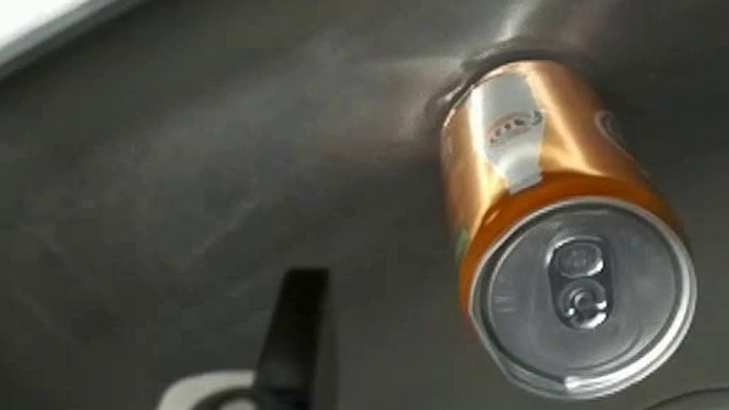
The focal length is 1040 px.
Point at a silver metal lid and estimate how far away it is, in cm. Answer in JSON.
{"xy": [583, 291], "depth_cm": 25.4}
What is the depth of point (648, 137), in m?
0.349
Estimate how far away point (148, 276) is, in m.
0.358
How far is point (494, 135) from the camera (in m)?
0.298
